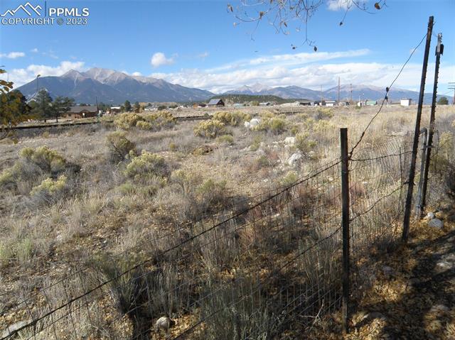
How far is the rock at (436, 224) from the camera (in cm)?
443.7
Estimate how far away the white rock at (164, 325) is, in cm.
243.8
